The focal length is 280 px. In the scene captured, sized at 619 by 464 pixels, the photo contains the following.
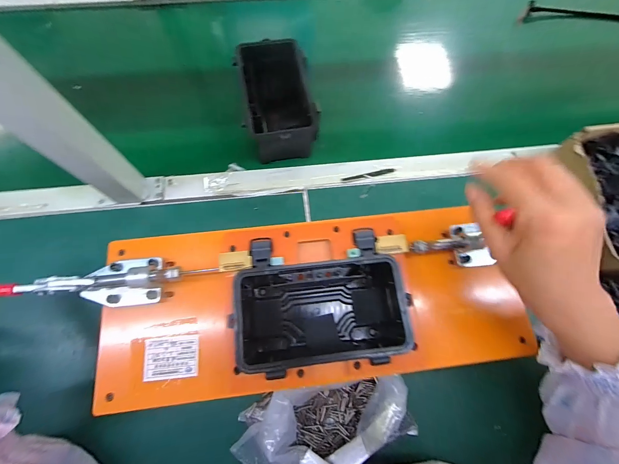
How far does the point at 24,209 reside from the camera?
410 mm

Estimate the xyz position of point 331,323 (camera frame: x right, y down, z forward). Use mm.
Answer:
(28, 115, 349)

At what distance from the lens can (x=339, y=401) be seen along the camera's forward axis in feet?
1.15

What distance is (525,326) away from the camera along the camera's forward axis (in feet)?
1.01

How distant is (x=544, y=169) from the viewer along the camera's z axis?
0.21 m

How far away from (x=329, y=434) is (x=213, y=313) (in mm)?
205

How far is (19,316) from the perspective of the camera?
36.8 cm

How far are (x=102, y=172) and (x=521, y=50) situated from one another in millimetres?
797

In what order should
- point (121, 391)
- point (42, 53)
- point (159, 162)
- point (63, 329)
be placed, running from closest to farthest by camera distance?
point (121, 391), point (63, 329), point (42, 53), point (159, 162)

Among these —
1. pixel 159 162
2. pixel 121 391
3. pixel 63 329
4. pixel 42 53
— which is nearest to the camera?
pixel 121 391

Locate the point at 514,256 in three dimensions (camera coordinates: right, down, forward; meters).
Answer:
(0.167, 0.020, 0.226)

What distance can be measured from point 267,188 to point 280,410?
0.30 m

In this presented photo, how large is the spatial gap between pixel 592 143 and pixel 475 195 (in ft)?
1.02

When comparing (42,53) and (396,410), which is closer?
(396,410)

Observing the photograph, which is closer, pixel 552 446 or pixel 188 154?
pixel 552 446

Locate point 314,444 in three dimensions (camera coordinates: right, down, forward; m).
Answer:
(0.006, 0.253, 0.332)

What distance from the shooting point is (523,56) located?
1.895ft

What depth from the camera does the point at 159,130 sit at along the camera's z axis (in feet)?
2.18

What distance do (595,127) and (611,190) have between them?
9.4cm

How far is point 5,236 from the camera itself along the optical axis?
39.6cm

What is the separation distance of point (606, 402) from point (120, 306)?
0.47m

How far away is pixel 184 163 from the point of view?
2.368 ft
